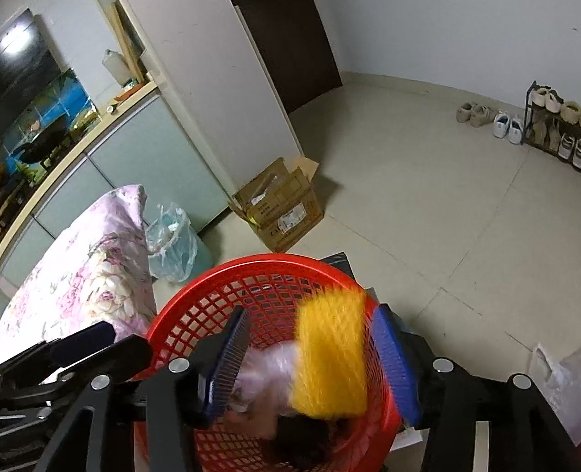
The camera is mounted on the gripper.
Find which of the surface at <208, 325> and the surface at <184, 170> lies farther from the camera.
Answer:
surface at <184, 170>
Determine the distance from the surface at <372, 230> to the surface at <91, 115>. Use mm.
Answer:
1567
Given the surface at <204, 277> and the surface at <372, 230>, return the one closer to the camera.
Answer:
surface at <204, 277>
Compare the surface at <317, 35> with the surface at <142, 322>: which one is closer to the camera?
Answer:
surface at <142, 322>
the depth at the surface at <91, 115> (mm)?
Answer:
1161
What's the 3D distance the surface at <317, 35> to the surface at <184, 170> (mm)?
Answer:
1534
